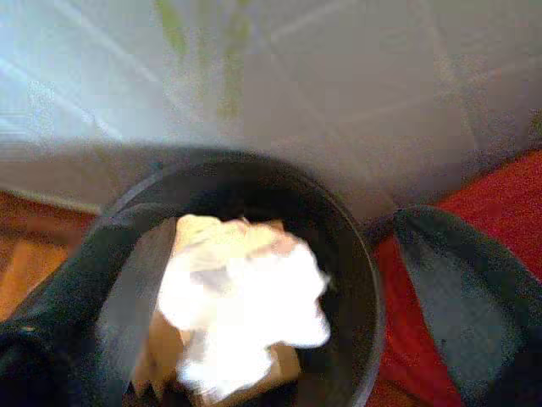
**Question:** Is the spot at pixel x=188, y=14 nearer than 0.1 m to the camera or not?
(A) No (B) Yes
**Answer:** A

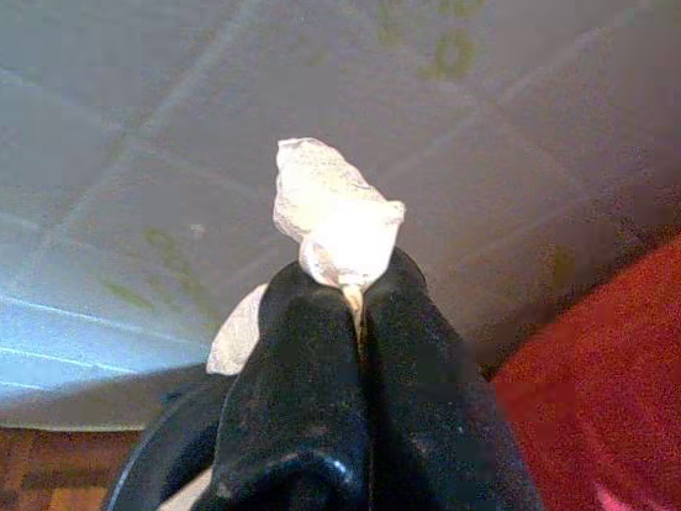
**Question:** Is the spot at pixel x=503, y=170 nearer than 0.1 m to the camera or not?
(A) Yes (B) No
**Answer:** B

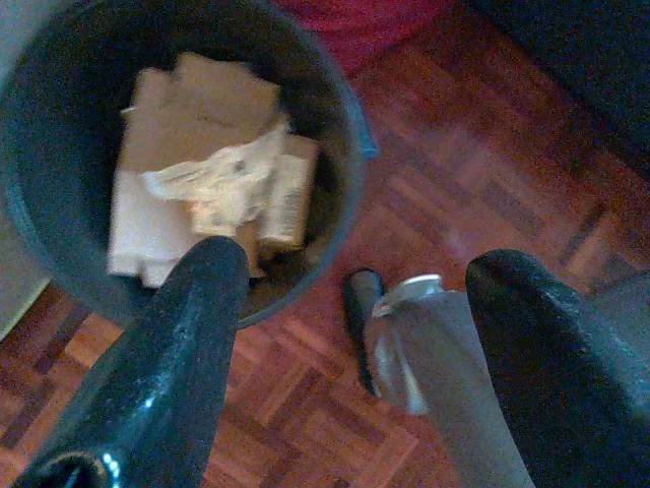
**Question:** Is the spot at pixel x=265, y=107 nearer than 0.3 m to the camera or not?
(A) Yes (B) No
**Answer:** B

